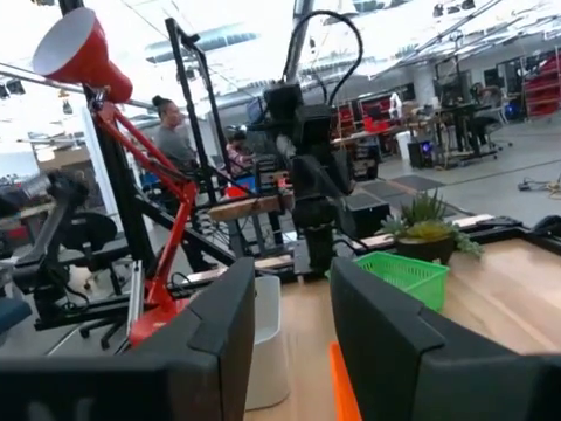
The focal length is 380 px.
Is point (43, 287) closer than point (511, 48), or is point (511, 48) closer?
point (43, 287)

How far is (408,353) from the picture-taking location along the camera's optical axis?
0.067m

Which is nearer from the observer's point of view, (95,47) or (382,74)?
(95,47)

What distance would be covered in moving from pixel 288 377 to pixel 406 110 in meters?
5.170

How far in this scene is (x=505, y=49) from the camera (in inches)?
199.15

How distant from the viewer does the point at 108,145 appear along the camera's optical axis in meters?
0.674

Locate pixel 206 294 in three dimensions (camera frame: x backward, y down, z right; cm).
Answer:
(-7.6, 1.7, -1.5)

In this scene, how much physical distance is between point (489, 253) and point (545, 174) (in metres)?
3.825

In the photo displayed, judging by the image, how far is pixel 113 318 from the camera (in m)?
0.780

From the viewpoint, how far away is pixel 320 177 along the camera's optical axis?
1.648 feet

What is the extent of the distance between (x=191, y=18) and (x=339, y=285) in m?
4.748

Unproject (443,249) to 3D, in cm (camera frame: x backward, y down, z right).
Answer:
(-67.3, 6.8, 28.4)

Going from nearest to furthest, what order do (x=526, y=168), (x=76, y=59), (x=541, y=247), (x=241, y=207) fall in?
(x=76, y=59)
(x=541, y=247)
(x=241, y=207)
(x=526, y=168)

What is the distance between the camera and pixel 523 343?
426 millimetres

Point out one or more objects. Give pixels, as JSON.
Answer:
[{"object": "person", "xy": [172, 135]}]

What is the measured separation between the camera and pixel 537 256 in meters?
0.630

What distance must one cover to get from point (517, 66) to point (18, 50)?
5954 millimetres

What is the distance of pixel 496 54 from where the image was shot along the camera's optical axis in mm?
5072
